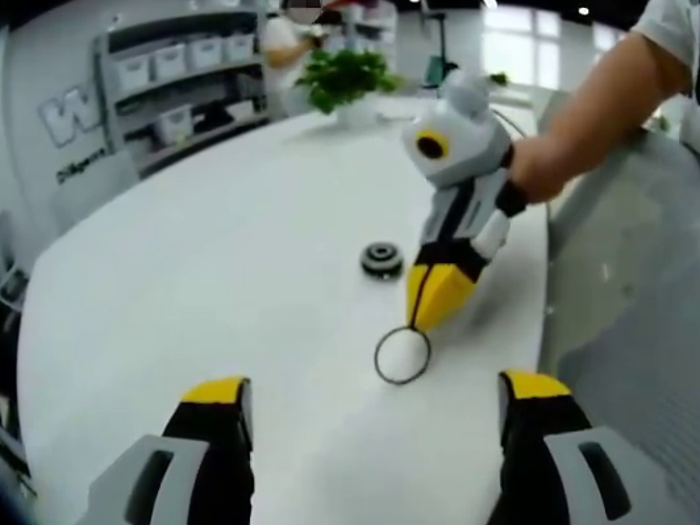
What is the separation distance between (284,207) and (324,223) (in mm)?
94

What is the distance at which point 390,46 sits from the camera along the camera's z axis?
3.34 m

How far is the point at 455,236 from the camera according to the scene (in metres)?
0.18

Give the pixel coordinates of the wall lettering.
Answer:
(71, 123)

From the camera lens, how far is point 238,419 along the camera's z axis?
0.08 meters

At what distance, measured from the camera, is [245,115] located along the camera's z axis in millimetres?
2239

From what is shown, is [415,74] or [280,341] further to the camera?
[415,74]

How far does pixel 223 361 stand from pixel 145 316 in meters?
0.14

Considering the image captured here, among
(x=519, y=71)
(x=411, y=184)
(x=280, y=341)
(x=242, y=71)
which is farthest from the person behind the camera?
(x=519, y=71)

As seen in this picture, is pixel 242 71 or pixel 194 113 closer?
pixel 194 113

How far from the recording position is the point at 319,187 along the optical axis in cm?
47.8

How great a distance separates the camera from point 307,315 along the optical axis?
9.71 inches

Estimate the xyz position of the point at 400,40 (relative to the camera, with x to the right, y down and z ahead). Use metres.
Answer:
(0.762, -3.639, 3.476)

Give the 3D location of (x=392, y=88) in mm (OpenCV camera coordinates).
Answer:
(128, -553, 763)

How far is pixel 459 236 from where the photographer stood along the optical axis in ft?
0.60

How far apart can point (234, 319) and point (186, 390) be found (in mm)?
86

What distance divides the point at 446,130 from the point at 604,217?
232 millimetres

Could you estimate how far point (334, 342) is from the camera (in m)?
0.22
